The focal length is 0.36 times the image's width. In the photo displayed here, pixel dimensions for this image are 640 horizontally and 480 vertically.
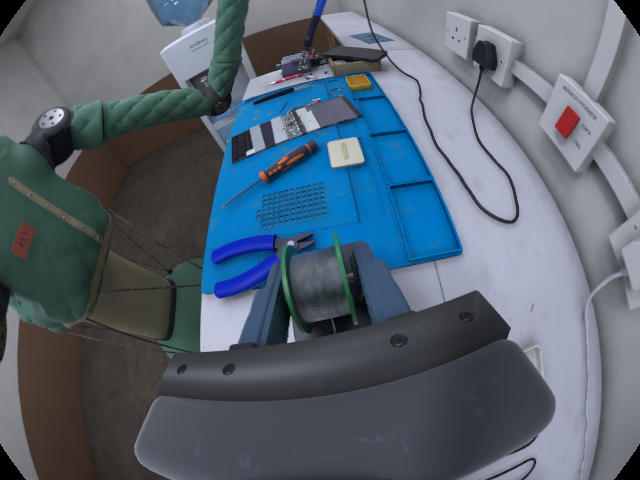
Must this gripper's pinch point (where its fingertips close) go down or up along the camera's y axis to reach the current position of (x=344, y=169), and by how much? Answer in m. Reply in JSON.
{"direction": "up", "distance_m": 0.107}

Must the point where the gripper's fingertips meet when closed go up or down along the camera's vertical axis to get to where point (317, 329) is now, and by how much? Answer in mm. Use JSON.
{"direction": "down", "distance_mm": 46}

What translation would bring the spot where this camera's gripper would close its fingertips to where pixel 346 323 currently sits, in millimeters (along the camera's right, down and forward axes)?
(17, 41, -3)

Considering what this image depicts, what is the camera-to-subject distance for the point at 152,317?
705 millimetres

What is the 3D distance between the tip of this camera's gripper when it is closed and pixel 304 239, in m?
0.095

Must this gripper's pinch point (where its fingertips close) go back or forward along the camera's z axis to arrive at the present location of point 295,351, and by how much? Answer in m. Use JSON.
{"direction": "back", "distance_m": 0.092}

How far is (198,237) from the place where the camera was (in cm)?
127.9

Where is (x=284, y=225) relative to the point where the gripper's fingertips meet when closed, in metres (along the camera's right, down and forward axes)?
(-0.042, -0.033, 0.110)

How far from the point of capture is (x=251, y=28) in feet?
3.825

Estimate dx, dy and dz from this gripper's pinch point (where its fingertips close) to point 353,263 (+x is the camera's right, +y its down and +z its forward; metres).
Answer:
(0.017, -0.004, -0.030)

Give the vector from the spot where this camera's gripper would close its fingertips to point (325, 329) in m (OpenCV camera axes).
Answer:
(0.003, 0.045, -0.002)

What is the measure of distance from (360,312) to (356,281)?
0.044m

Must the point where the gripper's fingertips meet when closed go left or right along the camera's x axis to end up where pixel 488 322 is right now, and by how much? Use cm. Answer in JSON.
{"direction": "right", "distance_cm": 4.4}

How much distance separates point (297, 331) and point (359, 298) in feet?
0.166

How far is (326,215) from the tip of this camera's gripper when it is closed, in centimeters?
11.6

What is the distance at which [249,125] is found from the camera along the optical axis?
380mm

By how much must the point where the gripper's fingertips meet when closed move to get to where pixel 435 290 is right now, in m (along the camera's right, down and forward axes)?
(0.111, 0.032, 0.047)

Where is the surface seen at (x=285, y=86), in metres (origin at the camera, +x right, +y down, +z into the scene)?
(-0.079, -0.352, 0.440)

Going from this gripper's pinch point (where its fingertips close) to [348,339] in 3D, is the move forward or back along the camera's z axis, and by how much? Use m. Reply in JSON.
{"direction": "back", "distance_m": 0.092}
